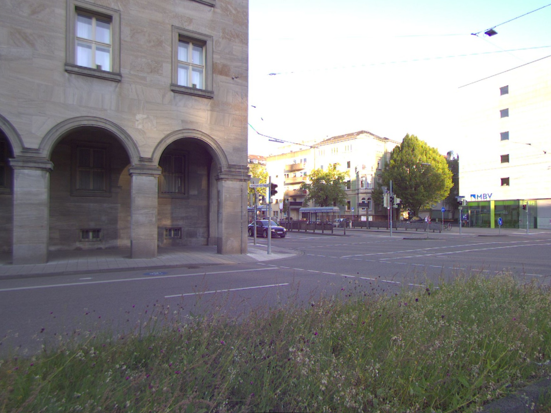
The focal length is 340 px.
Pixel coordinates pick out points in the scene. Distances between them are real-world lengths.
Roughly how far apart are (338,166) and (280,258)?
55.3 m

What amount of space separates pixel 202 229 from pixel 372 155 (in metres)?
52.7

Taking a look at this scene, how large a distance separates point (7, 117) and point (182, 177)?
762cm

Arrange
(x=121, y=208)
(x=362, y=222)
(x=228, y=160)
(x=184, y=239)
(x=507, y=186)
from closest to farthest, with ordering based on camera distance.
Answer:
(x=228, y=160), (x=121, y=208), (x=184, y=239), (x=362, y=222), (x=507, y=186)

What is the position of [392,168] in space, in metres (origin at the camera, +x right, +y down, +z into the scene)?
(19.22, -5.96, 55.51)

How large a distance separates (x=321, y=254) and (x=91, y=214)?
10.5 metres

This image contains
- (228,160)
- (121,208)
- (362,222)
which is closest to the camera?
(228,160)

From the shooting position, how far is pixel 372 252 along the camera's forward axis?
15744mm

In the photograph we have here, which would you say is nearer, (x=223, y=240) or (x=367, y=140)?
(x=223, y=240)

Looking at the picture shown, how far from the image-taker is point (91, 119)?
12.4 meters

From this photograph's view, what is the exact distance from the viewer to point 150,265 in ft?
38.3

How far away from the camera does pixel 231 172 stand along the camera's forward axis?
15.0 m

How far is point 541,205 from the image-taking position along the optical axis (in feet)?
151

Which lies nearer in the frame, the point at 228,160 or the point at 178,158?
the point at 228,160

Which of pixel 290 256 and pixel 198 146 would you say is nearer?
pixel 290 256

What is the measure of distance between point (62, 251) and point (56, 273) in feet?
13.3

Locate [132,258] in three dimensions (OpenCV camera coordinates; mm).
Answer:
(-5269, 1835, 12545)

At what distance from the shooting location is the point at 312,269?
1063 cm

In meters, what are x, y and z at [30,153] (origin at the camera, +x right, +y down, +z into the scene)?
(-8.22, -1.71, 11.52)

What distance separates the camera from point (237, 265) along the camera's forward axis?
11.9 meters

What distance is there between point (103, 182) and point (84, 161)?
3.92ft

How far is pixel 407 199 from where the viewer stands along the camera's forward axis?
63.7 metres

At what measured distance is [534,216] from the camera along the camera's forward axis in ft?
152
